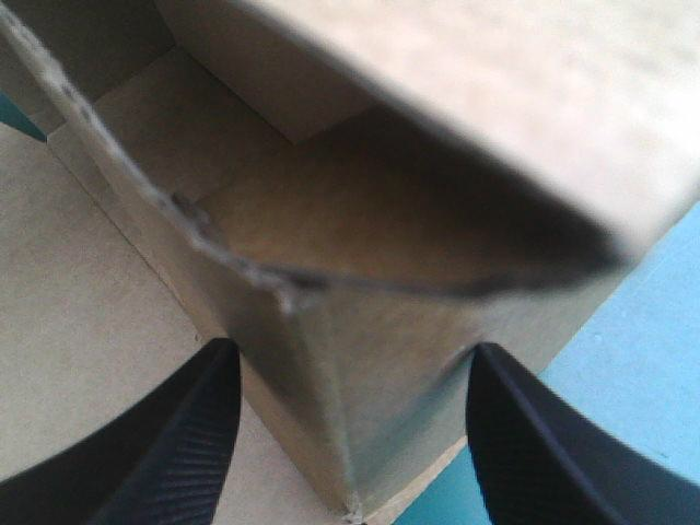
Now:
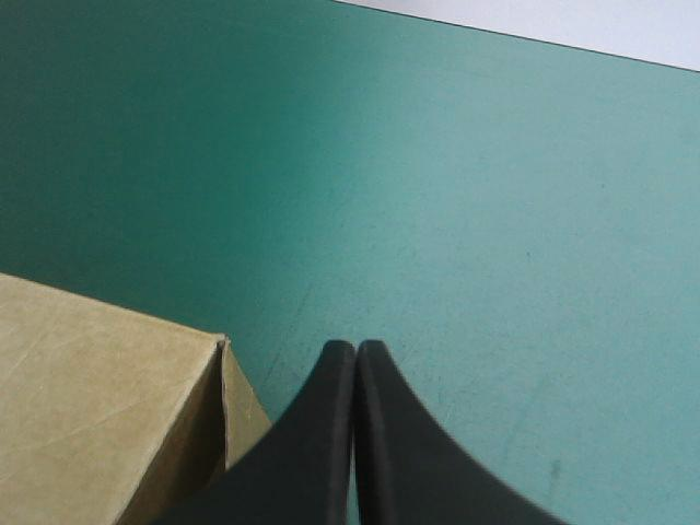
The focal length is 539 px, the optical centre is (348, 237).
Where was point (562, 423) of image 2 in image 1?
out of view
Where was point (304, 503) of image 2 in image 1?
on the gripper
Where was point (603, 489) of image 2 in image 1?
out of view
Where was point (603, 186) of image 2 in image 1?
out of view
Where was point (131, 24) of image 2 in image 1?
out of view
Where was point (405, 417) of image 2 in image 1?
on the gripper
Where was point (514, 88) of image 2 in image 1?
out of view
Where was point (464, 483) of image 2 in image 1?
on the gripper
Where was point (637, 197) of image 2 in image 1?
out of view
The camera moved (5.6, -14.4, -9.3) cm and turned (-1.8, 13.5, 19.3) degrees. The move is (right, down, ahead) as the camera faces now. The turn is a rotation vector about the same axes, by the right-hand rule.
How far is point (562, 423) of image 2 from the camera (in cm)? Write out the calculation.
Same point in image 1: out of view, so can't triangulate
Depth by eye ~ 35.4 cm
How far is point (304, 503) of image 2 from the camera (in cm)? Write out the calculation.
Same point in image 1: it moves with the camera, so can't triangulate
Depth by eye ~ 6.2 cm
